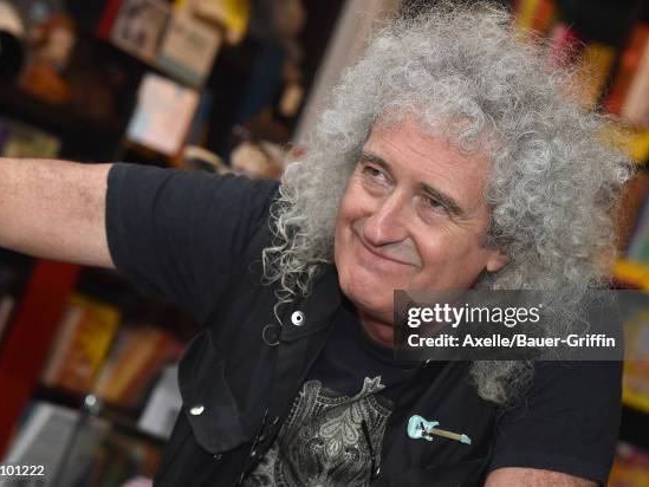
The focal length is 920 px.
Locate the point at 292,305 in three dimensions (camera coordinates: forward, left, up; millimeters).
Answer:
(1565, 55, -106)

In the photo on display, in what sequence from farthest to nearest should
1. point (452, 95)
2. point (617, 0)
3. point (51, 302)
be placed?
1. point (617, 0)
2. point (51, 302)
3. point (452, 95)

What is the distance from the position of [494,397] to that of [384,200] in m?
0.38

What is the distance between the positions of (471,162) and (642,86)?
188 cm

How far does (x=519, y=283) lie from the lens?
159cm

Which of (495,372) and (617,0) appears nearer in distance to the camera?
(495,372)

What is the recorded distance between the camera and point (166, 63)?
9.46ft

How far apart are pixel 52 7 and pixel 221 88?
846 millimetres

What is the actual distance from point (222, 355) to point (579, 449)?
1.99ft

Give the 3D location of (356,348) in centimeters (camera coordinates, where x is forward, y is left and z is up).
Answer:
(158, -5, -18)

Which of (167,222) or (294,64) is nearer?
(167,222)

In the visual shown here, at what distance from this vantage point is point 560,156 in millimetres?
1503

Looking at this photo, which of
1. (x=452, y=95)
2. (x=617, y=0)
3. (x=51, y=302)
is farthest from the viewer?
(x=617, y=0)

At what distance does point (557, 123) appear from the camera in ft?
4.93

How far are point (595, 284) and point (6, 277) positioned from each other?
175 centimetres

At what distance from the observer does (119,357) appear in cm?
297

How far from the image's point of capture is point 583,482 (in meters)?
1.41

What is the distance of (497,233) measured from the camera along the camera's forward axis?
1.52 meters

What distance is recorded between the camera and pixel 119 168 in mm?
1503

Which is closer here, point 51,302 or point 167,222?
point 167,222

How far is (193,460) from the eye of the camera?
1534 mm

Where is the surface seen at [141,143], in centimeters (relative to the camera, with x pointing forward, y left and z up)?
(280, 56, 31)

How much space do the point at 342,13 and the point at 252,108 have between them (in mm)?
539
